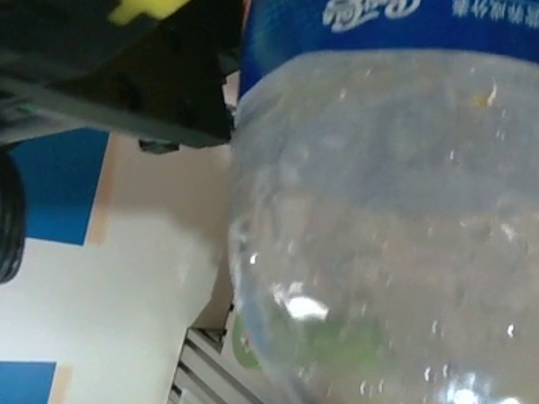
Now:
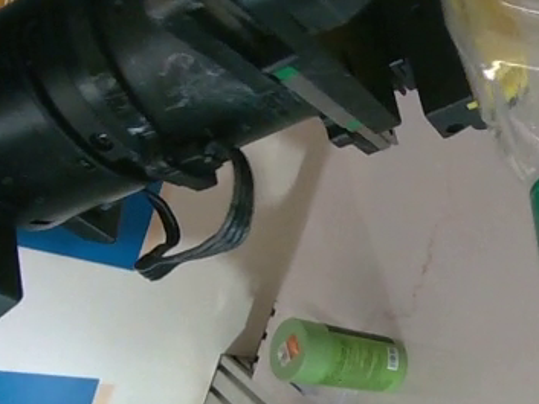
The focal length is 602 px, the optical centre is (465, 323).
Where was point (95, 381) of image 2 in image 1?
[52, 365]
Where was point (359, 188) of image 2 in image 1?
hidden
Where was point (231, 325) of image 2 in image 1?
[196, 297]
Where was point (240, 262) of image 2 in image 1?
[200, 230]
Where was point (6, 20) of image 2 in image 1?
moved
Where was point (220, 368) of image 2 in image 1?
[187, 342]
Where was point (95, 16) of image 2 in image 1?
moved
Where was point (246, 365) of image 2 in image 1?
[215, 338]
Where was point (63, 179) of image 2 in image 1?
moved
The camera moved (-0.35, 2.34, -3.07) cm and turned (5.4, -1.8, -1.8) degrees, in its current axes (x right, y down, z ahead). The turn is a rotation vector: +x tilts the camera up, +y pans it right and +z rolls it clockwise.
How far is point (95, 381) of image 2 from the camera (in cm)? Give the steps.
Match in image 1: (52, 365)
Lens distortion: too large to triangulate
Depth ~ 62.7 cm
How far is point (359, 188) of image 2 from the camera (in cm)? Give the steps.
Match in image 1: hidden, so can't triangulate
Depth ~ 61.0 cm
